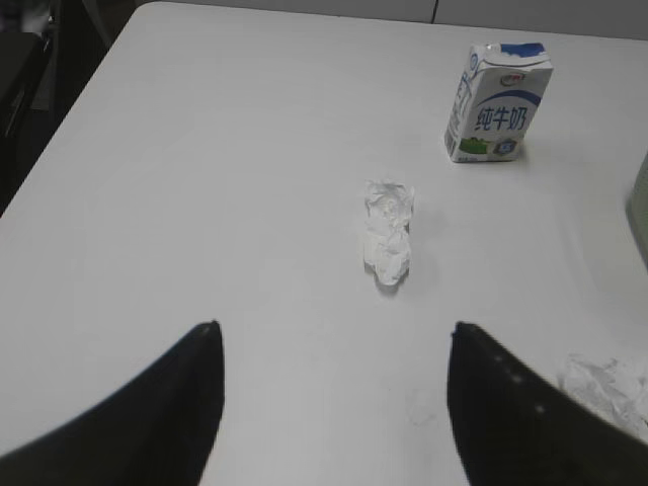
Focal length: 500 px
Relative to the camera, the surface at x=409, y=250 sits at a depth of 39.3 centimeters.
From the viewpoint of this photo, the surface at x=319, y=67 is 57.1 centimeters away.
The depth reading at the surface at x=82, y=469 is 6.4 centimeters.
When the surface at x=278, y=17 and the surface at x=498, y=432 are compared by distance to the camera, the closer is the surface at x=498, y=432.
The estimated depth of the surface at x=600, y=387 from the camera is 33.5 centimeters.
